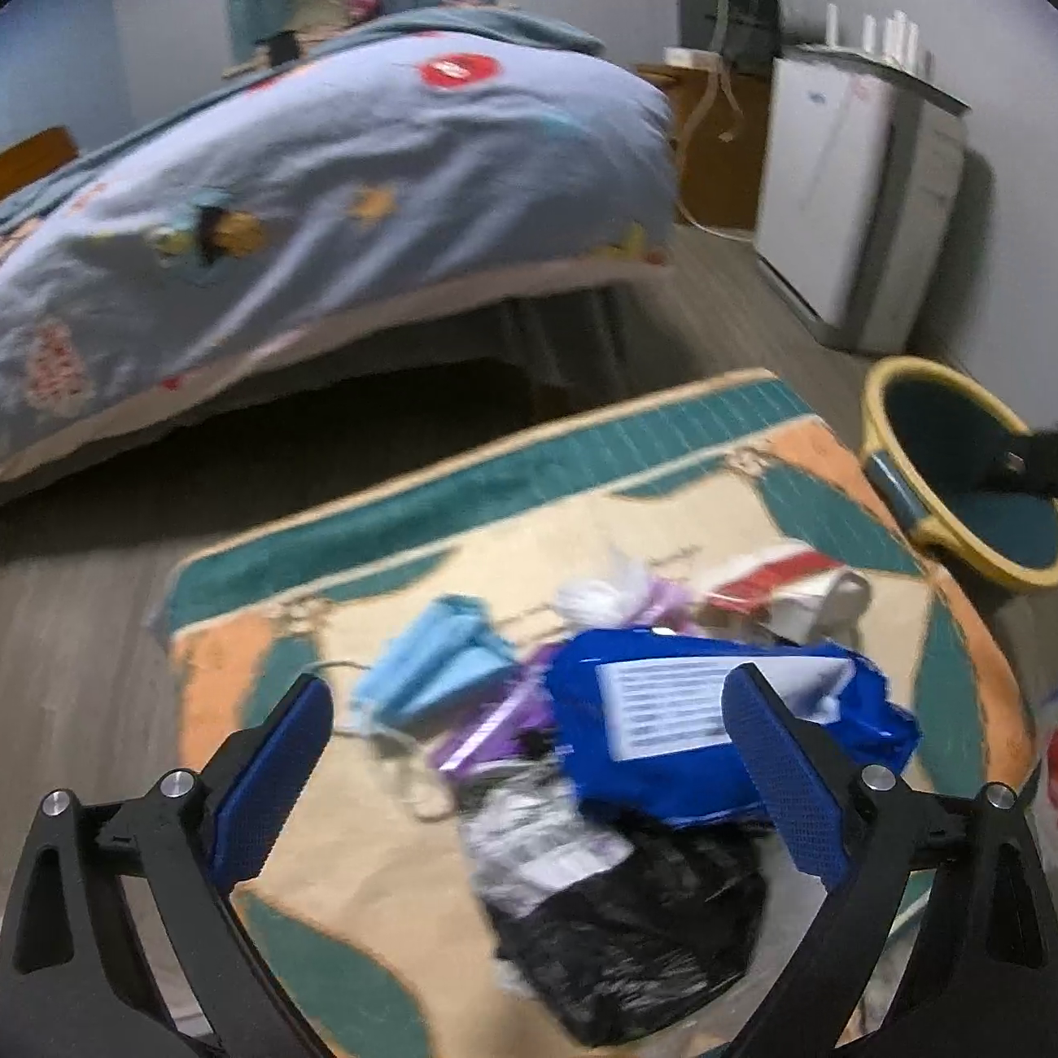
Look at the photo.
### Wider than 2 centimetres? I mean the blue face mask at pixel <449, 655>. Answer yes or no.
Yes.

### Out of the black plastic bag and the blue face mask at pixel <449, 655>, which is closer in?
The black plastic bag.

